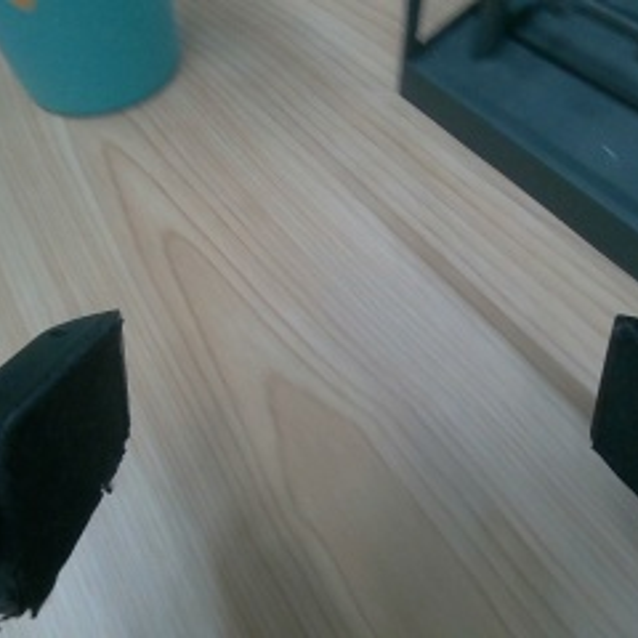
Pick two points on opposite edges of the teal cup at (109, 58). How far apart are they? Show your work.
Real size: about 5.6 cm
Edges: (6, 58), (176, 58)
Apparent size = 176 - 6 = 170 px
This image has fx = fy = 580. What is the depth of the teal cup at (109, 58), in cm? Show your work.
Distance = focal length * real size / apparent size = 580 * 5.6 / 170 = 19.1 cm
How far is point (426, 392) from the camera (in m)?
0.138
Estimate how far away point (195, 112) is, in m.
0.204
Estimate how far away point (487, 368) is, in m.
0.141
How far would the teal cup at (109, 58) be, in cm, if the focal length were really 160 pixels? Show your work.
Distance = focal length * real size / apparent size = 160 * 5.6 / 170 = 5.3 cm
